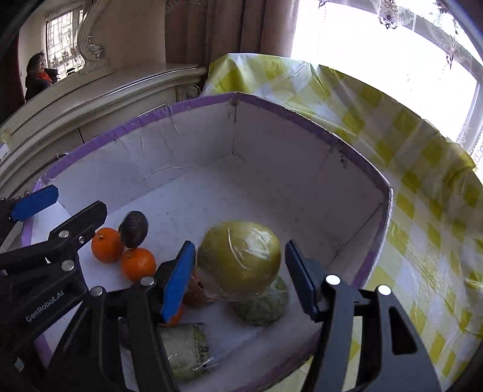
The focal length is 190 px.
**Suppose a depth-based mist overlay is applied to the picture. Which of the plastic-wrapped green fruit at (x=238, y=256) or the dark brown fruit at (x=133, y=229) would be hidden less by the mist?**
the plastic-wrapped green fruit

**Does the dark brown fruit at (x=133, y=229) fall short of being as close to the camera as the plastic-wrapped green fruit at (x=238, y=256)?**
yes

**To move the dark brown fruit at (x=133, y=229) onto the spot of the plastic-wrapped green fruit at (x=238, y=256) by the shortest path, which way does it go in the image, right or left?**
right

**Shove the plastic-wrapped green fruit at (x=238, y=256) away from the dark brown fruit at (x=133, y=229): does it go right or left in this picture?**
right

